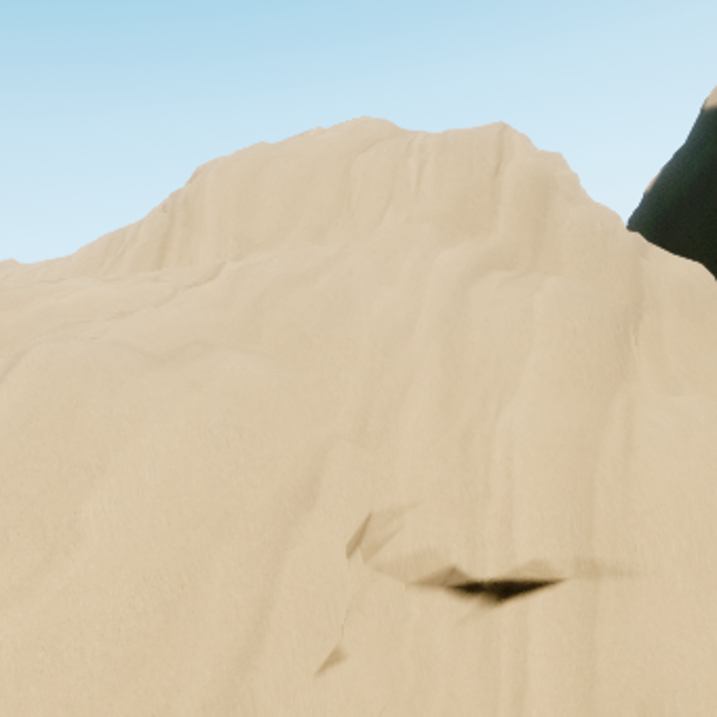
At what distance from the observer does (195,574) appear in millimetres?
6917

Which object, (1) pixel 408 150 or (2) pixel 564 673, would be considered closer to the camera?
(2) pixel 564 673

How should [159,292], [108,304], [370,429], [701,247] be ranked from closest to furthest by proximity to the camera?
[370,429]
[108,304]
[159,292]
[701,247]

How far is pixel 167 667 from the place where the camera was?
21.4ft

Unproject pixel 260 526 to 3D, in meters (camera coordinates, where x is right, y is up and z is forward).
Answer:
(-1.03, -1.75, 7.39)

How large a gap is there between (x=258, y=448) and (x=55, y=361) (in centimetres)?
238

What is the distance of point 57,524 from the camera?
21.7ft

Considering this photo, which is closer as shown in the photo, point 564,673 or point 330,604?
point 330,604

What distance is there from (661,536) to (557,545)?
4.05 feet

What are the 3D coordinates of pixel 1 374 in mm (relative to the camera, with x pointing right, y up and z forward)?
(-3774, -134, 7338)

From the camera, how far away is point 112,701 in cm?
623

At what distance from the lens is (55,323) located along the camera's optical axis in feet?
29.4

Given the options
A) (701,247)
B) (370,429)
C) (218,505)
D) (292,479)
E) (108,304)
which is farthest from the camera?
(701,247)

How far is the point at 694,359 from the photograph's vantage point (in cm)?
1053

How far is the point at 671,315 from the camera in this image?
1095cm

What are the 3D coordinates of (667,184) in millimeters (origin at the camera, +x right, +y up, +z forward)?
(7965, 4515, 16757)

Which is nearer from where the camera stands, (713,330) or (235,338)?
(235,338)

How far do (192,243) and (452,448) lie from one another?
6755 millimetres

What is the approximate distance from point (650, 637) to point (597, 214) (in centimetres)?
658

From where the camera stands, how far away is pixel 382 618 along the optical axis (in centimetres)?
862

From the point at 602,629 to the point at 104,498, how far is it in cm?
569

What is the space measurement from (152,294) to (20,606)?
17.3ft

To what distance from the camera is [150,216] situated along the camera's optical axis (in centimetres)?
1358
